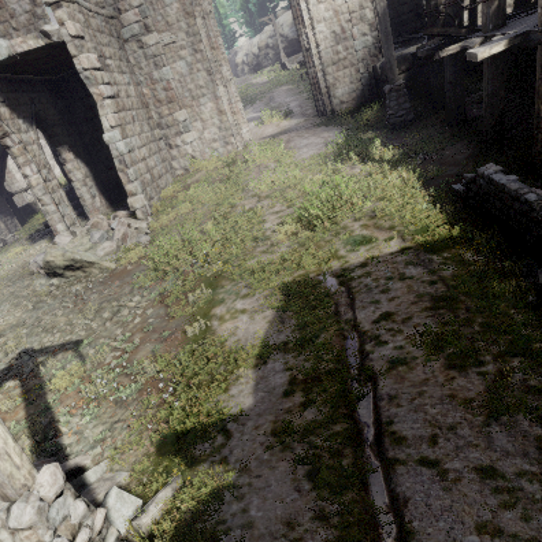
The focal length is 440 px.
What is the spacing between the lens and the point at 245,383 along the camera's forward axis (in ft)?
18.2

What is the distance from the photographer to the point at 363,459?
13.5ft

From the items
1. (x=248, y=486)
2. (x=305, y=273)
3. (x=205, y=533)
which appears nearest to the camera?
(x=205, y=533)

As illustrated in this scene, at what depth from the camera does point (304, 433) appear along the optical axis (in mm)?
4571

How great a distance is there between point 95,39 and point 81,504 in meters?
14.9

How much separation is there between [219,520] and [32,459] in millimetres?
3169

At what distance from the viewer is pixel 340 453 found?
423 centimetres

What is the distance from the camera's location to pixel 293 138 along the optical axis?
1727 centimetres

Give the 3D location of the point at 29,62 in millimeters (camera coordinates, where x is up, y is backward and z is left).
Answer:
(6606, -14199, 7752)

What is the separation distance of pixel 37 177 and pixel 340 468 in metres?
14.2

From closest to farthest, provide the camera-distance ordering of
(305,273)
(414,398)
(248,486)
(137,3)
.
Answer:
(248,486) < (414,398) < (305,273) < (137,3)

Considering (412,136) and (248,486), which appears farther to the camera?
(412,136)

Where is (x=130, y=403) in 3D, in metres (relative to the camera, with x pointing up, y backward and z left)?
(-1.94, -6.15, 2.05)

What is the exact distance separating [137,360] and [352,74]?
15.5 meters

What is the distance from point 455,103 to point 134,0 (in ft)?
40.0

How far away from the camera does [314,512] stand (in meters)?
3.73

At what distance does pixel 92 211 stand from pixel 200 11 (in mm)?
8636

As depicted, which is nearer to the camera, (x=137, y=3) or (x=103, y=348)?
(x=103, y=348)

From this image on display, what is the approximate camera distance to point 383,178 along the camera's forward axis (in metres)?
10.6

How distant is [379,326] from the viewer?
5.71 m

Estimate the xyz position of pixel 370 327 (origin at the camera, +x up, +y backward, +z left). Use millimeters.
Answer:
(-778, -5856, -1306)

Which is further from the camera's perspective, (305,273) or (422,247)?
(305,273)

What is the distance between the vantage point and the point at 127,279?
34.4ft
